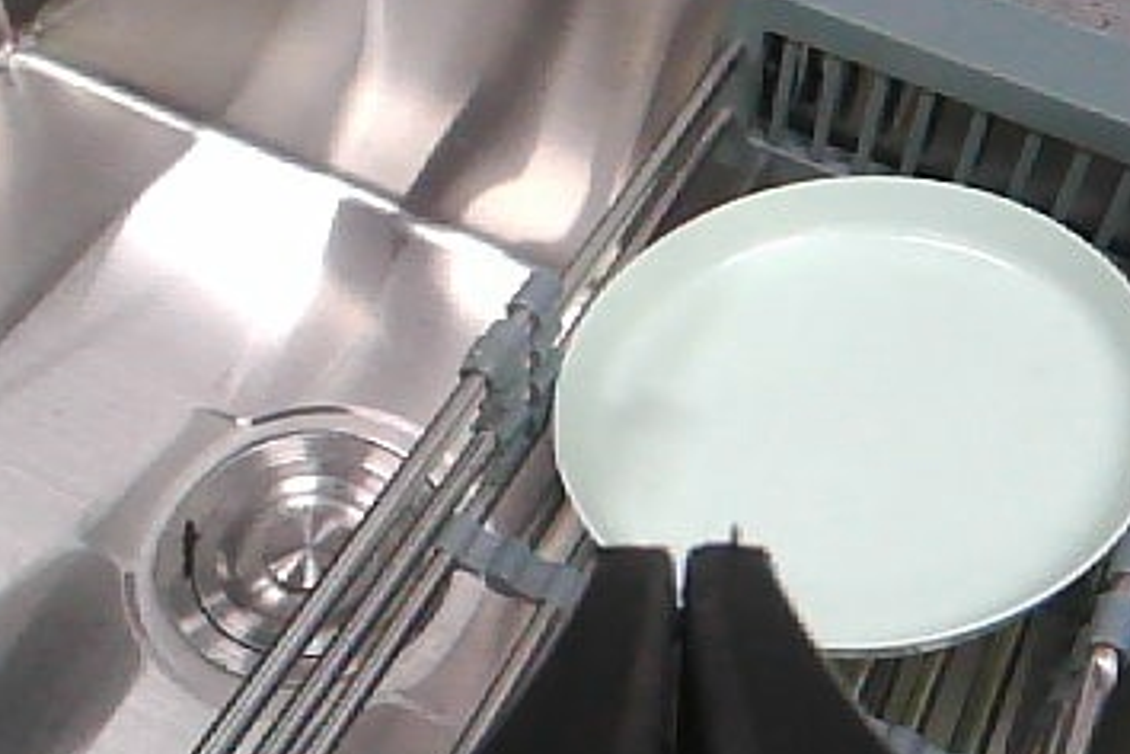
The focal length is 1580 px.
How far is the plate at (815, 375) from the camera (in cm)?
48.1
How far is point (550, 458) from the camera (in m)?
0.480
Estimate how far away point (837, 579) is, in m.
0.442
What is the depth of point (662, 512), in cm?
46.5
